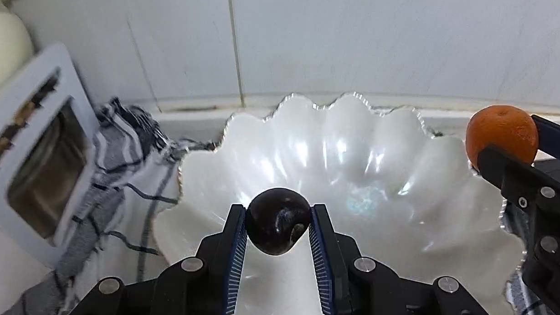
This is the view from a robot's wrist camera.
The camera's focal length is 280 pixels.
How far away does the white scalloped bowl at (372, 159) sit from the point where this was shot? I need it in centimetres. The white scalloped bowl at (372, 159) sits about 28.0 centimetres away.
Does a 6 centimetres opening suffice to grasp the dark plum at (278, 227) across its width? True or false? true
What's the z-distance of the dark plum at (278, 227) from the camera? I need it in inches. 4.3 inches from the camera.
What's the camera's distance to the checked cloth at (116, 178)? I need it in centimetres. 26.5 centimetres from the camera.
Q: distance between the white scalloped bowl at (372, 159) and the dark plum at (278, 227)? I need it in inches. I'd say 7.8 inches.
